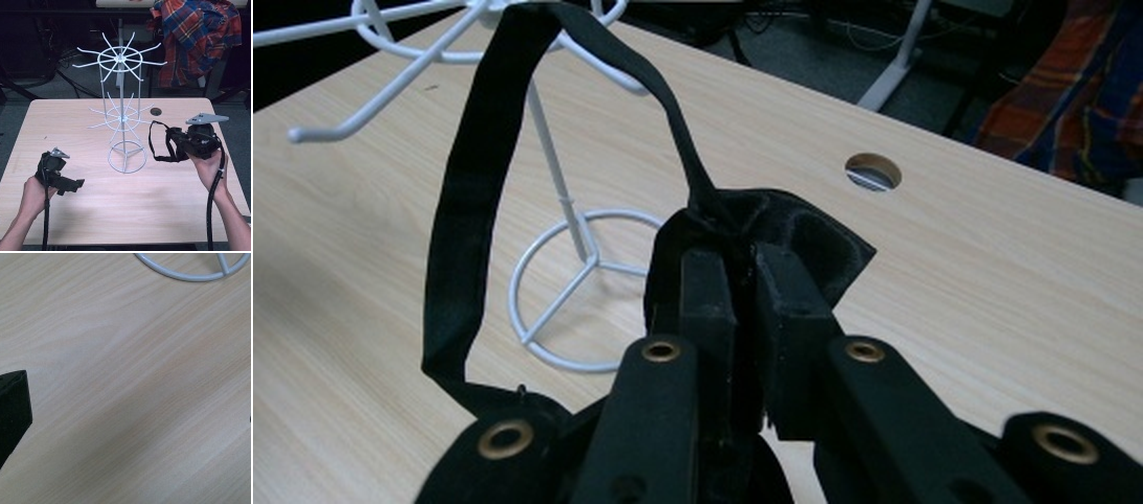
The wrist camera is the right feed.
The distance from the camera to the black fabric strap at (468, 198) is 11.6 cm.
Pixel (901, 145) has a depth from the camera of 42.4 cm.
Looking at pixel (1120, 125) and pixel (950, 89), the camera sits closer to pixel (1120, 125).
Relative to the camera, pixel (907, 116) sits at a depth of 141.0 cm.
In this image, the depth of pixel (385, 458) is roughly 26.3 cm.
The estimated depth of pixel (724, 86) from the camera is 47.6 cm.
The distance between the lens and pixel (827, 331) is 7.4 cm.
